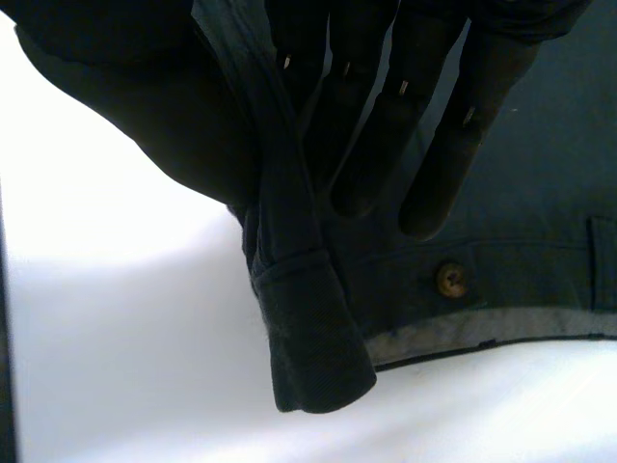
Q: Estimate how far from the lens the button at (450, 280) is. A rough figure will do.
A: It's roughly 0.21 m from the lens.
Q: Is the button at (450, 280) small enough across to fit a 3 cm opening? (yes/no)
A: yes
